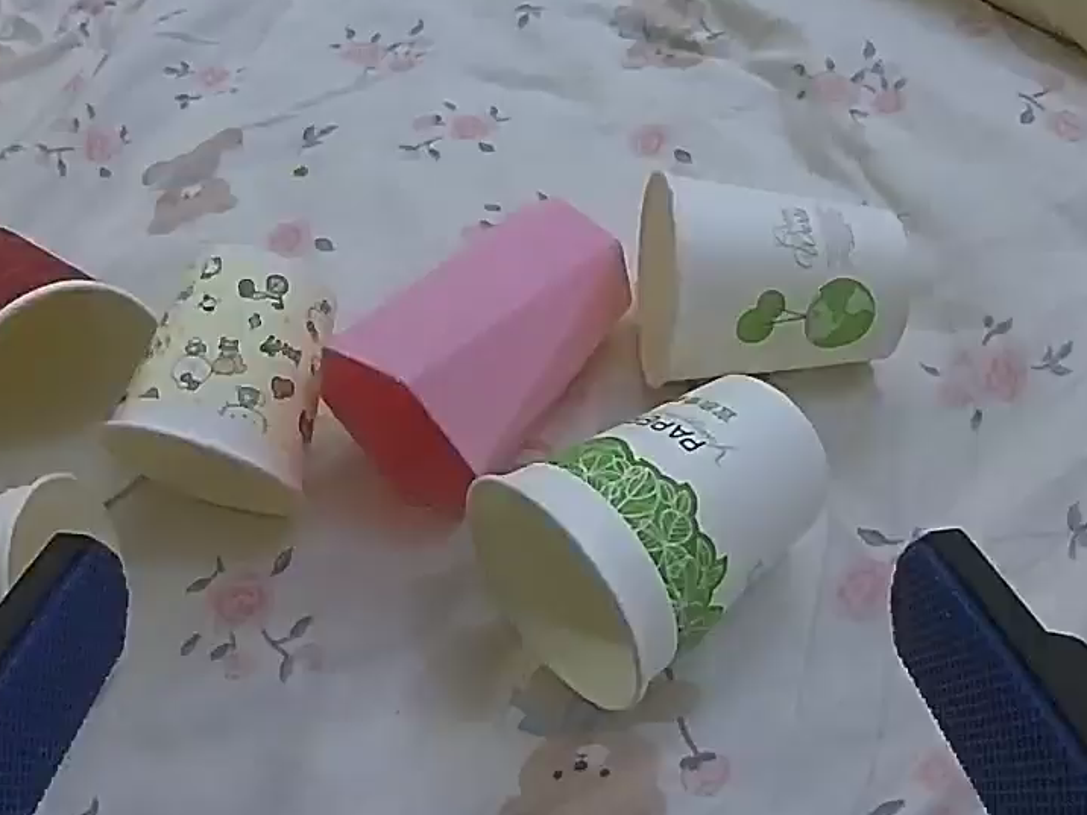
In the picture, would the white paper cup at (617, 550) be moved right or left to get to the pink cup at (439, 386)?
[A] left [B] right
A
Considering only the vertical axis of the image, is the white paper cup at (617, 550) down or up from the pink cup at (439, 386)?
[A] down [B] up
A
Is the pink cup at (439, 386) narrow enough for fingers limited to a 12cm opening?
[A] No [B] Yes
B
